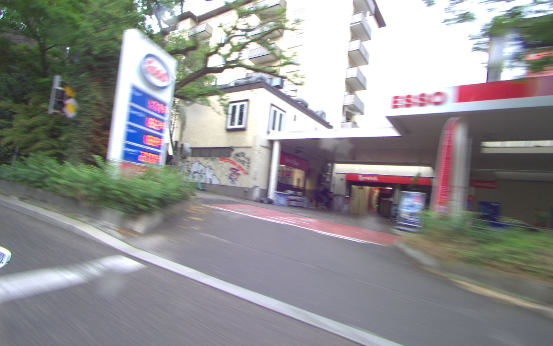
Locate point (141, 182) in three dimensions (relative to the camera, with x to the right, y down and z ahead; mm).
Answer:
(-3031, 40, 6340)

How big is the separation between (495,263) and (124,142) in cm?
871

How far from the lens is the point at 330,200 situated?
24.7 metres

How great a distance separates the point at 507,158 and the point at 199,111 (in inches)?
827

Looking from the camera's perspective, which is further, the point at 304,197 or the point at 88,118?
the point at 304,197

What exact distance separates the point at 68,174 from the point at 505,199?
26.0 m

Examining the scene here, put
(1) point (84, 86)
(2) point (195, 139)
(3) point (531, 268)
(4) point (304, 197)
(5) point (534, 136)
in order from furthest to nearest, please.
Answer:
1. (4) point (304, 197)
2. (2) point (195, 139)
3. (5) point (534, 136)
4. (1) point (84, 86)
5. (3) point (531, 268)

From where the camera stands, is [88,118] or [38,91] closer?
[88,118]

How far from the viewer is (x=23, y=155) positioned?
9013 millimetres

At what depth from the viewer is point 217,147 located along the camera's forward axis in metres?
20.4

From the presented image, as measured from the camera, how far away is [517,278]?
495cm

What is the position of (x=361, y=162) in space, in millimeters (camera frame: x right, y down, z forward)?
(7361, -1571, 24943)

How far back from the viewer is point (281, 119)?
67.9 feet

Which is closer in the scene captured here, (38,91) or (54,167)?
(54,167)

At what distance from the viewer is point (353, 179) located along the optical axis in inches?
1072

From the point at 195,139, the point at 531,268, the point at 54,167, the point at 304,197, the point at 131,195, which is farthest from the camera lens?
the point at 304,197

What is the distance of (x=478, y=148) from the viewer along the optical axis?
16.2 metres

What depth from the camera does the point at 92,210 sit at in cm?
621

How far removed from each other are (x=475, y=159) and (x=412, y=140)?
5936 mm

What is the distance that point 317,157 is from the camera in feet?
83.3

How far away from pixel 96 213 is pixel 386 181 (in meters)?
23.7

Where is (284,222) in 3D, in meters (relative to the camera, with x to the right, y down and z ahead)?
(0.24, 1.43, 10.12)

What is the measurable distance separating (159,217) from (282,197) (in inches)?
517
